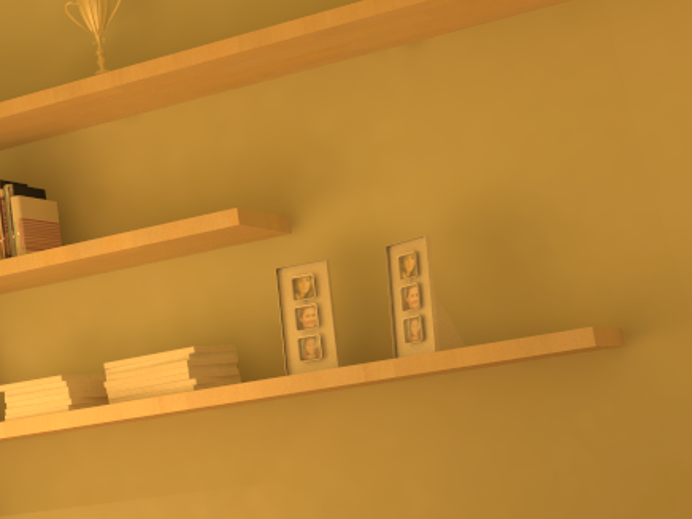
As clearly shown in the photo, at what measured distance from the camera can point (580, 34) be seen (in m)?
3.28

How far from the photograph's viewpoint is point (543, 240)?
3.28 metres

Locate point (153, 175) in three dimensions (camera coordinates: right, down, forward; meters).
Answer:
(-0.51, -0.22, 3.68)

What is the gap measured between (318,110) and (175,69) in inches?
15.5

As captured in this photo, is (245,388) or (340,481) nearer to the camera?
(245,388)

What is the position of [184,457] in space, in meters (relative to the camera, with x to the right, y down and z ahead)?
(-0.41, 0.51, 3.60)

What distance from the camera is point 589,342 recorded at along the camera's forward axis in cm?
293

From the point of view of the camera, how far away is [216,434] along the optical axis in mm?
3571

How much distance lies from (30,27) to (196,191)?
0.72 m

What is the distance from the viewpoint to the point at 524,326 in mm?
3291

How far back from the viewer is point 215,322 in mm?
3590

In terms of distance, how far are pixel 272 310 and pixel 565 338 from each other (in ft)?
2.83

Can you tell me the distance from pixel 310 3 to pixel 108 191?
2.43ft

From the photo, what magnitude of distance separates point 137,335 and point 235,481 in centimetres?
46

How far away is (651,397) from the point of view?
10.4 ft

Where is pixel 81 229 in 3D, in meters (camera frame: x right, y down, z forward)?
(-0.71, -0.08, 3.75)

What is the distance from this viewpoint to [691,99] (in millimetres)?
3178

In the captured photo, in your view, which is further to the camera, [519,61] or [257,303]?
[257,303]

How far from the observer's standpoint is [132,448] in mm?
3659

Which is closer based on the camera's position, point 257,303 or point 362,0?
point 362,0

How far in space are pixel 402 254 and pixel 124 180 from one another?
35.3 inches
